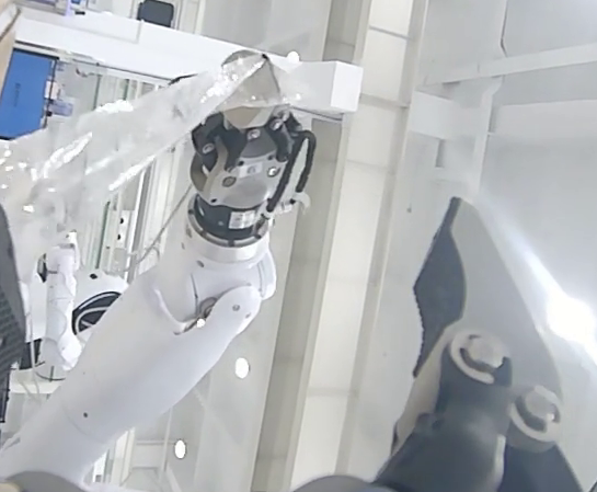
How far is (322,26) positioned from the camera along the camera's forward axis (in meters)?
5.54

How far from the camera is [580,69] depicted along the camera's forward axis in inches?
170.37

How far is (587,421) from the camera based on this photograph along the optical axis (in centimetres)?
445.7

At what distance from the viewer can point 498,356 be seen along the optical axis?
0.09 metres

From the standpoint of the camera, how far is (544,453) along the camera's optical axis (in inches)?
3.36

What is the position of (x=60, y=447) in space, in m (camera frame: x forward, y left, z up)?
(0.445, 0.204, -0.178)

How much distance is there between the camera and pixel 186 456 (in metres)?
6.67

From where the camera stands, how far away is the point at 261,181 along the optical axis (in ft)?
1.30

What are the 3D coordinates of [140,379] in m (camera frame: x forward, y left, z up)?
(0.454, 0.135, -0.117)

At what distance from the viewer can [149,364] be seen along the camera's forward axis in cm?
45.6

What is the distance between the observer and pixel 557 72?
4.49 meters
